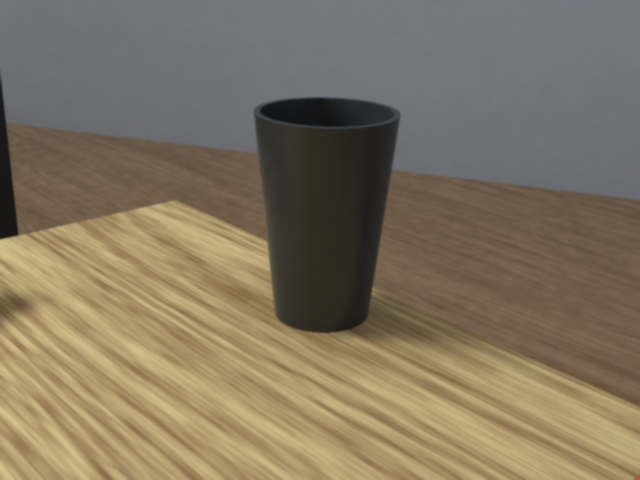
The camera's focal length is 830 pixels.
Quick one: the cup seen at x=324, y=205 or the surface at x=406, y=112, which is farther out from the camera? The surface at x=406, y=112
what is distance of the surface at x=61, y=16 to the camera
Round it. 4.3 m
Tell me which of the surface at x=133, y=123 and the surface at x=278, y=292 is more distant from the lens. The surface at x=133, y=123
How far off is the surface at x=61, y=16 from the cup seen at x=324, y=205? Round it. 4.3 m
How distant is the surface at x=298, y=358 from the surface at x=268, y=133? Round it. 0.1 m
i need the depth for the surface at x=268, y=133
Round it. 0.4 m
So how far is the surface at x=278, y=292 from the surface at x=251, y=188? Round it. 3.2 m
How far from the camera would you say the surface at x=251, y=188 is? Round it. 3.6 m
